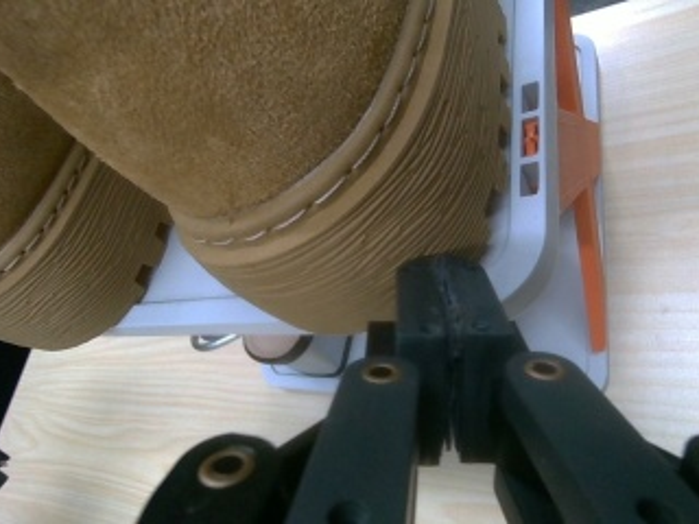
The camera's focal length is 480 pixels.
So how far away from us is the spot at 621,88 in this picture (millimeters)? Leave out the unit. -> 291
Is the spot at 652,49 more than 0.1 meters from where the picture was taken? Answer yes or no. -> yes
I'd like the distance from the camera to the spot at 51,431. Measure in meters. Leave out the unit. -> 0.511
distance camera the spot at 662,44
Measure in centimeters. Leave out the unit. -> 28.6
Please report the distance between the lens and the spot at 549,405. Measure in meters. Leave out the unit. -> 0.062
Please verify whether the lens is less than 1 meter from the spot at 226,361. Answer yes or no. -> yes
